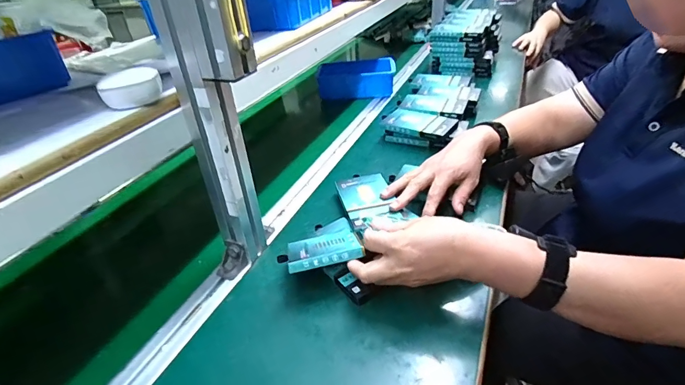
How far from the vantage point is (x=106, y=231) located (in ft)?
2.423

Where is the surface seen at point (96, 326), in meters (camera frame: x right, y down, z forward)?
(-0.476, 0.259, 0.749)

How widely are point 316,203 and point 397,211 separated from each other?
14.9 cm

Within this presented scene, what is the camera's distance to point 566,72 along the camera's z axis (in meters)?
1.535

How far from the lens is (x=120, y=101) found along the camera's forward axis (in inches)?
14.49

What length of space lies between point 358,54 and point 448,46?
0.661 metres

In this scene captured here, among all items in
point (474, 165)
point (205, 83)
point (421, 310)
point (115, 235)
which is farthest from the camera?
point (115, 235)

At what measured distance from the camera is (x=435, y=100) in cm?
85.6

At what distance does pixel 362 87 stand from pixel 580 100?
0.520 m

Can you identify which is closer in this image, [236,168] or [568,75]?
[236,168]

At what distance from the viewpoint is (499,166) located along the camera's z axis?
0.621 m

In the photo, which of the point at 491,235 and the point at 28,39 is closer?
the point at 491,235

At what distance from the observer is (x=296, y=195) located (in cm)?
66.5

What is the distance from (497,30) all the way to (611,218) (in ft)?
2.580

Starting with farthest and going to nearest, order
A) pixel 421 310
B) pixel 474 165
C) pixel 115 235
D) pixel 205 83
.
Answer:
pixel 115 235 > pixel 474 165 > pixel 421 310 > pixel 205 83

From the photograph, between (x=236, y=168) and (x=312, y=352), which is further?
(x=236, y=168)

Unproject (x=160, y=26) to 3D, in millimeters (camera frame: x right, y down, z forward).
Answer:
(-173, -158, 369)

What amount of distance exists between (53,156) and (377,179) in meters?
0.428

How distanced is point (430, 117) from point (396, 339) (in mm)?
500

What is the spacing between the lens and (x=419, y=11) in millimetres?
1621

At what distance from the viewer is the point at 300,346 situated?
414mm

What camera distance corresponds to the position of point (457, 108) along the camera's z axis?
813 mm

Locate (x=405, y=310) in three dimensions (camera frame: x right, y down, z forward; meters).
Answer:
(0.071, 0.134, 0.437)
